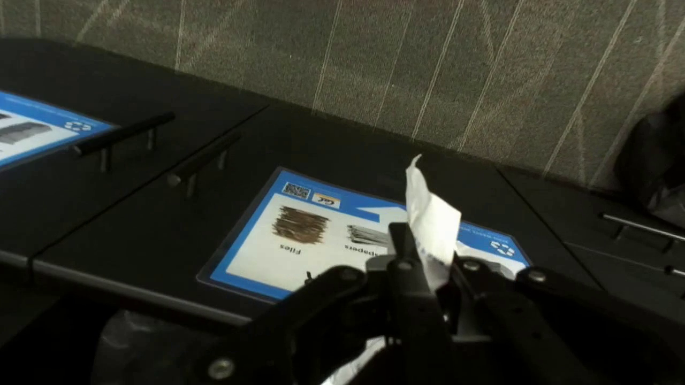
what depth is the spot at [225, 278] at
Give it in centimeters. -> 25.9cm
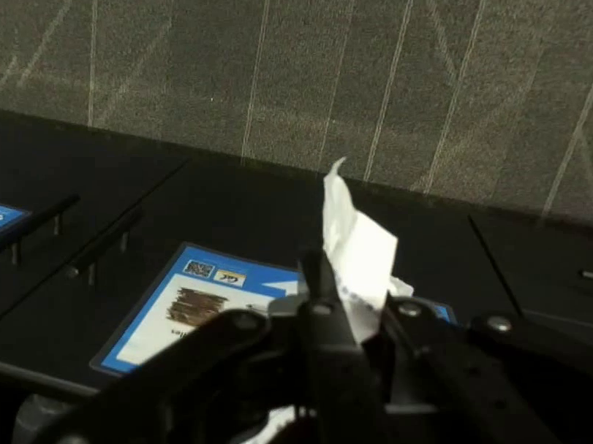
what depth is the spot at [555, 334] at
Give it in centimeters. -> 12.6cm
